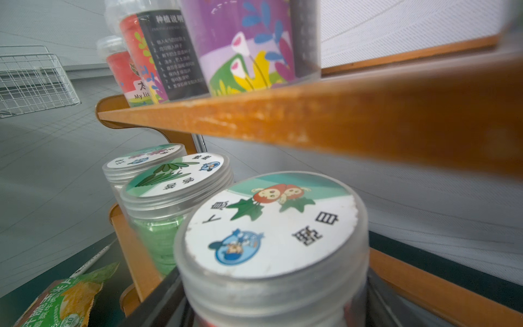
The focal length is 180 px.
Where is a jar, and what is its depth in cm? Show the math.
Location: (271, 245)
Endpoints: (174, 249), (368, 249)
Span in the image = 368 - 174 = 194 px
Actual span ~ 7.3 cm
Distance from the camera = focal length * actual span / span in the image = 180 * 7.3 / 194 = 6.8 cm
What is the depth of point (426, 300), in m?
0.123
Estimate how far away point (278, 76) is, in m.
0.073
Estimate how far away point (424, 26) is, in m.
0.245
